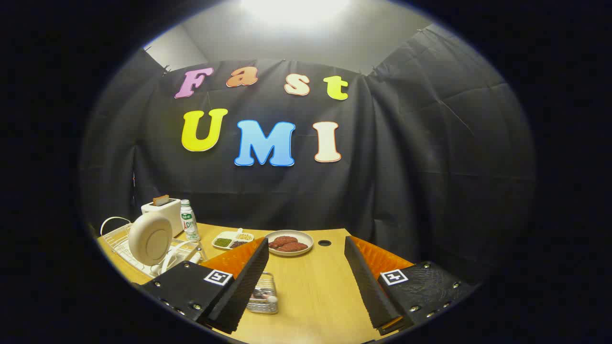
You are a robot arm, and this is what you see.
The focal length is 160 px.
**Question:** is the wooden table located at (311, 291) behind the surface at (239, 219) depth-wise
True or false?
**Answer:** false

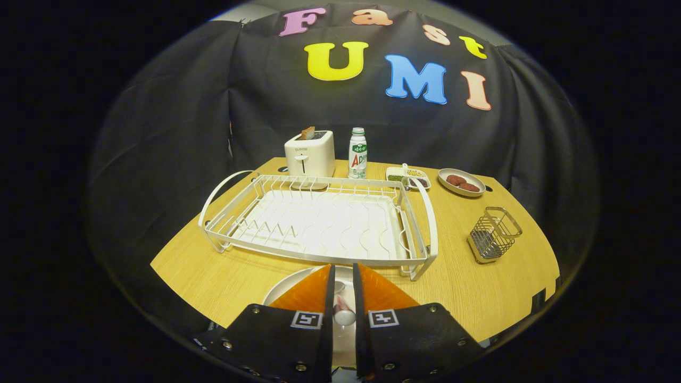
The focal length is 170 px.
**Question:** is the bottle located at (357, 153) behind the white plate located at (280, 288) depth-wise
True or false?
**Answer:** true

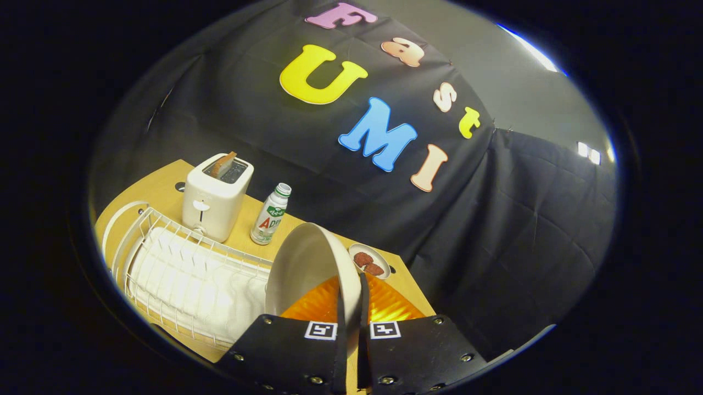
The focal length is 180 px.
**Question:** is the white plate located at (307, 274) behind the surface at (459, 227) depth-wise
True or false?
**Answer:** false

